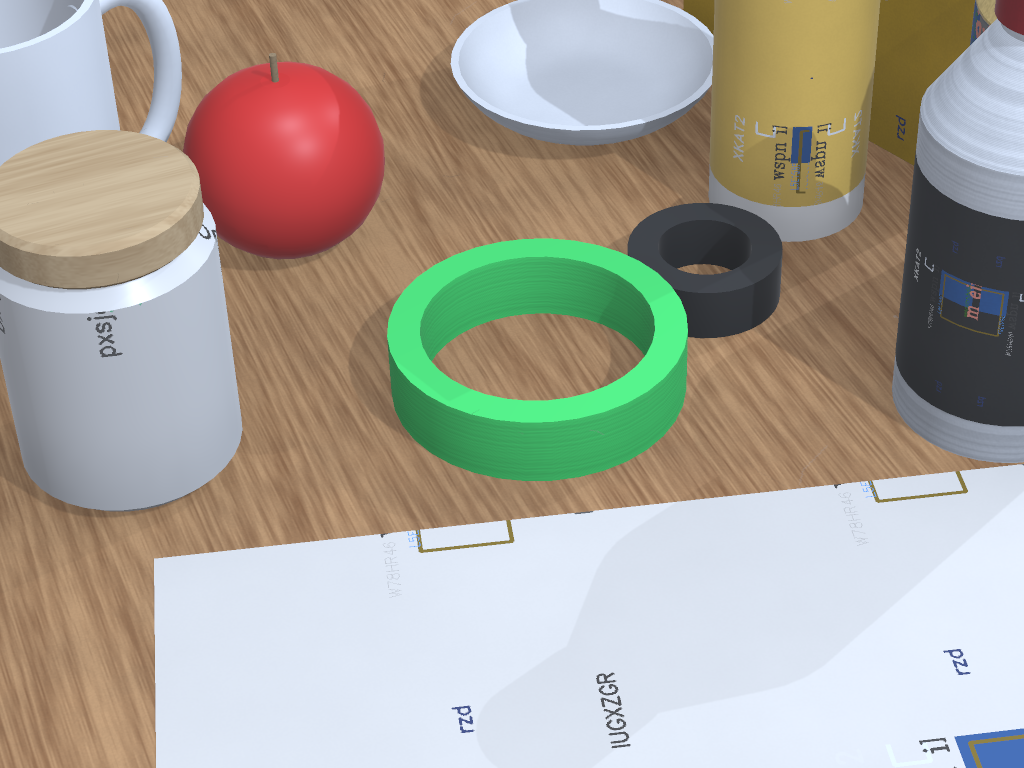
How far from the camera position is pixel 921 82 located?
0.814 m

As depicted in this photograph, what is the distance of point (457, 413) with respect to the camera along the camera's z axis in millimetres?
699

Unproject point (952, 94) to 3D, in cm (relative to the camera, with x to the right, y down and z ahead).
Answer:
(12.8, -8.4, 65.5)

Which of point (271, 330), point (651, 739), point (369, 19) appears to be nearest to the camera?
point (651, 739)

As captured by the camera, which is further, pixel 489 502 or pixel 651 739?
pixel 489 502

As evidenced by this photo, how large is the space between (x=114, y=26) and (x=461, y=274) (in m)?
0.259

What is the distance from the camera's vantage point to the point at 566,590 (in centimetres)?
66.9

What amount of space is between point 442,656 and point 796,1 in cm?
25.1

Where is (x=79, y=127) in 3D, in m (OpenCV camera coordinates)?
(-0.140, -0.083, 0.732)

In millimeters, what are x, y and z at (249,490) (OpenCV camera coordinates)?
(-82, 33, 708)

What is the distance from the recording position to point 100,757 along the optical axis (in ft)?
2.045

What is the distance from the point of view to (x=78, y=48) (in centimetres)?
71.9

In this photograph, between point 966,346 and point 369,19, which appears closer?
point 966,346

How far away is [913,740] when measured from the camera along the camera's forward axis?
62.0 centimetres

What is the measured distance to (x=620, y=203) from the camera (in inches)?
32.44

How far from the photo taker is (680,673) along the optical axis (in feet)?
2.104

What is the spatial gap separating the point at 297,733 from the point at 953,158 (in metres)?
0.249

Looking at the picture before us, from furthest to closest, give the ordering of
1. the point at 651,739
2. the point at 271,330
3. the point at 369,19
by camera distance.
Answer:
1. the point at 369,19
2. the point at 271,330
3. the point at 651,739

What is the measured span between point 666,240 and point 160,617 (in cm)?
22.8

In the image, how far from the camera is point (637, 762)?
0.616 meters

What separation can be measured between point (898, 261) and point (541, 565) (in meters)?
0.196

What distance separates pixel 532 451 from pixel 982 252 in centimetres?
14.9

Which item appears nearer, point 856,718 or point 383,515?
point 856,718
